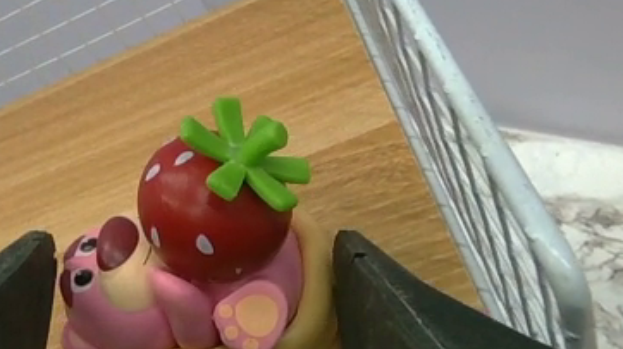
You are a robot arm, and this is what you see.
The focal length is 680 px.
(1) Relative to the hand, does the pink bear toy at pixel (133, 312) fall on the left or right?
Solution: left
